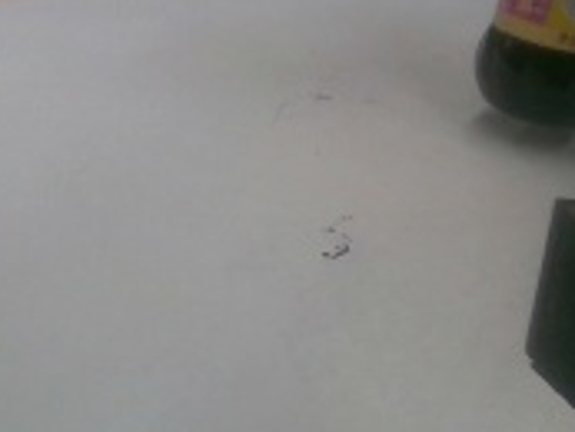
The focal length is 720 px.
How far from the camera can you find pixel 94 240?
25.4 centimetres

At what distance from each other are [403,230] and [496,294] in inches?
1.61

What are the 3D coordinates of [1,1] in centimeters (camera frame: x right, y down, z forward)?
(-18.4, -13.9, 43.7)

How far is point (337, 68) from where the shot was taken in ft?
1.362

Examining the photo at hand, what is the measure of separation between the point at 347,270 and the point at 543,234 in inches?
3.36

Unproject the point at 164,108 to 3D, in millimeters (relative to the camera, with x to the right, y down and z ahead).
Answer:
(-60, -53, 347)

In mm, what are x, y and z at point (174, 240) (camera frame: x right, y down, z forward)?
(-41, 9, 262)

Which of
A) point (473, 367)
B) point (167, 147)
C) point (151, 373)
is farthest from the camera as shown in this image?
point (167, 147)

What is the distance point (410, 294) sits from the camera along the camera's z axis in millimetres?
259

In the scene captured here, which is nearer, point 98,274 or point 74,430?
point 74,430

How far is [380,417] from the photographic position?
21.1 cm

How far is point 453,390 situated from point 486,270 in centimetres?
6.5

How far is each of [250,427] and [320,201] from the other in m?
0.120

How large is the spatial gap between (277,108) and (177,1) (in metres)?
0.161

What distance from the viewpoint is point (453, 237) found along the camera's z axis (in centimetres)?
29.1

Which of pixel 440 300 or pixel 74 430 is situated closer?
pixel 74 430

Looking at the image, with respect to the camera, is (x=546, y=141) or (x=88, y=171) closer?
(x=88, y=171)

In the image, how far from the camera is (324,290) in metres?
0.252

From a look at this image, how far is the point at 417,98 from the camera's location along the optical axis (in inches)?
15.50

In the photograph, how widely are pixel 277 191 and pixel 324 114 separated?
80 mm

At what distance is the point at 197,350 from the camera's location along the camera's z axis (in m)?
0.219

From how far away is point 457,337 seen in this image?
0.801 ft

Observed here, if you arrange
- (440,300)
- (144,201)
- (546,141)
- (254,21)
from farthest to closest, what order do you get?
1. (254,21)
2. (546,141)
3. (144,201)
4. (440,300)
